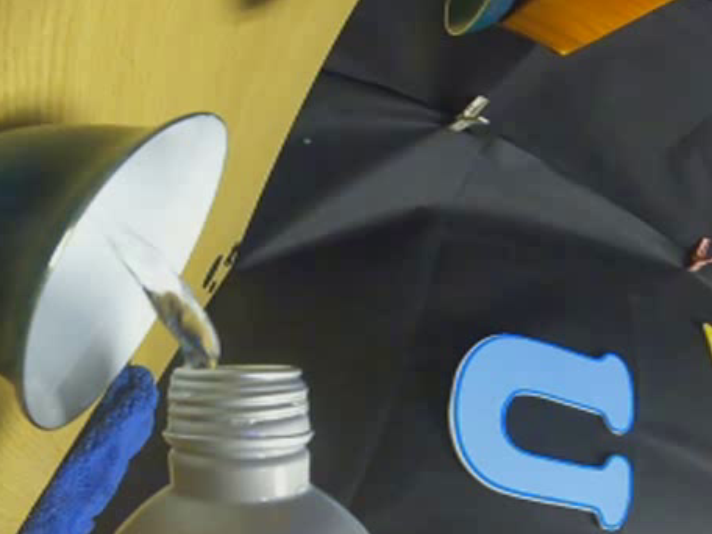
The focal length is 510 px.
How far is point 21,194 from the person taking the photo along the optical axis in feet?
0.290

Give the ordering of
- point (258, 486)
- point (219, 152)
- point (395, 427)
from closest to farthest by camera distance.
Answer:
1. point (258, 486)
2. point (219, 152)
3. point (395, 427)

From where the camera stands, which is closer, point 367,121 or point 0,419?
point 0,419

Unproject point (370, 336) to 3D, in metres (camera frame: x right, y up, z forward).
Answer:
(0.020, -0.100, 0.636)

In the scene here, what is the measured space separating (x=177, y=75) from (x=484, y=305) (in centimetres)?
51.3

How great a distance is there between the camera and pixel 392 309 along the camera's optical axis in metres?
0.645

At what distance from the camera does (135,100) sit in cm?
22.3

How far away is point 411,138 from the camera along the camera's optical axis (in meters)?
0.691

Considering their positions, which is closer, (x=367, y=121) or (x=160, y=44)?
(x=160, y=44)

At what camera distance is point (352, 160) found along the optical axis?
2.233 feet

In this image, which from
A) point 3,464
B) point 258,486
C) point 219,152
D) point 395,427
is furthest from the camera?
point 395,427

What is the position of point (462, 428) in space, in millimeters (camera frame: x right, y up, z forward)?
(138, -215, 570)

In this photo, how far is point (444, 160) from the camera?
0.691 metres

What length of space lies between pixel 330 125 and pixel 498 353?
0.419 meters

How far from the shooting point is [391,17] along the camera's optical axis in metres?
0.722

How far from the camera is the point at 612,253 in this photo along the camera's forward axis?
2.245 ft

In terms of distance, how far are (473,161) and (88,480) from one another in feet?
2.132

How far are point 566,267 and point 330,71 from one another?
46.3cm

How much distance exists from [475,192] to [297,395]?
0.637 m

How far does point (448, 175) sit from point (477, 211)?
6.8cm

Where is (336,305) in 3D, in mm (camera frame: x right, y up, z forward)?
(-25, -56, 643)

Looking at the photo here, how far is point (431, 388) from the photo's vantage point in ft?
2.056

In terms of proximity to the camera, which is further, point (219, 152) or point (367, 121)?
point (367, 121)
